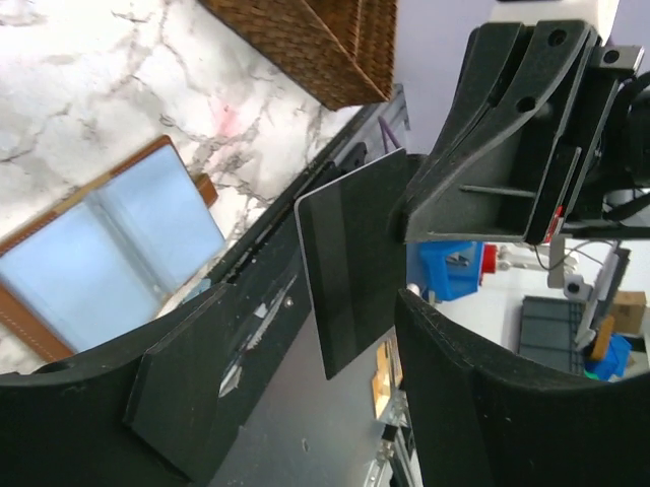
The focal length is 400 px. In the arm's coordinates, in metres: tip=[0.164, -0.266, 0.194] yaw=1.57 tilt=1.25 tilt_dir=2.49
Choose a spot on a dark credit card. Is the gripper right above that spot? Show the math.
Dark credit card: at (350, 264)
Where the gripper would land: (310, 298)
Gap right in the picture ≈ 0.005 m
Gap up in the picture ≈ 0.013 m
Picture right, in the arm's axes = (cos(yaw), sin(yaw)) = (cos(1.57), sin(1.57)) = (0.001, 1.000)
Picture up, in the arm's axes = (-sin(yaw), cos(yaw)) = (-1.000, 0.001)
Move = gap right * picture right + gap up * picture up = 0.005 * (0.001, 1.000) + 0.013 * (-1.000, 0.001) = (-0.013, 0.005) m
Target = tip + move = (0.164, -0.266) + (-0.013, 0.005) = (0.151, -0.261) m
Distance to move = sqrt((-0.013)^2 + 0.005^2) = 0.014 m
Lined up (within 0.02 m)? 0.014 < 0.02, so yes
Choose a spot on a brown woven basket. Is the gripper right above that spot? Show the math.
Brown woven basket: at (315, 41)
Where the gripper would land: (310, 298)
Gap right in the picture ≈ 0.188 m
Gap up in the picture ≈ 0.206 m
Picture right, in the arm's axes = (cos(yaw), sin(yaw)) = (cos(1.57), sin(1.57)) = (0.001, 1.000)
Picture up, in the arm's axes = (-sin(yaw), cos(yaw)) = (-1.000, 0.001)
Move = gap right * picture right + gap up * picture up = 0.188 * (0.001, 1.000) + 0.206 * (-1.000, 0.001) = (-0.206, 0.188) m
Target = tip + move = (0.164, -0.266) + (-0.206, 0.188) = (-0.042, -0.078) m
Distance to move = sqrt((-0.206)^2 + 0.188^2) = 0.279 m
Lined up (within 0.02 m)? 0.279 >= 0.02, so no
